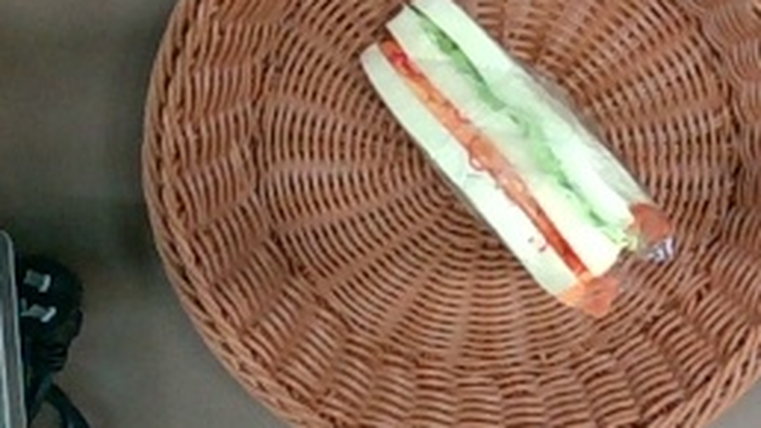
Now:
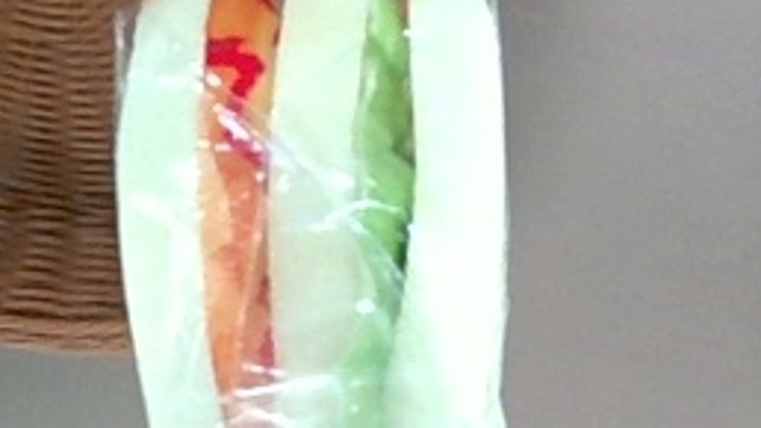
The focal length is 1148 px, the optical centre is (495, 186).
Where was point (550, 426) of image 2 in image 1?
out of view
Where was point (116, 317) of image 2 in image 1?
out of view
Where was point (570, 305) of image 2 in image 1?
out of view
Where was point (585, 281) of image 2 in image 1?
out of view
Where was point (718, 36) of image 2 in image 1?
out of view
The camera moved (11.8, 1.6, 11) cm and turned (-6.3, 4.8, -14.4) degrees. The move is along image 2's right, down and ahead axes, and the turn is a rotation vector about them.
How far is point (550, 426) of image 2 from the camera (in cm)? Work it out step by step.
Match in image 1: out of view, so can't triangulate
Depth by eye ≈ 48.2 cm
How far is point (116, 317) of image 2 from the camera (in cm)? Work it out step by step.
Match in image 1: out of view, so can't triangulate
Depth by eye ≈ 41.9 cm
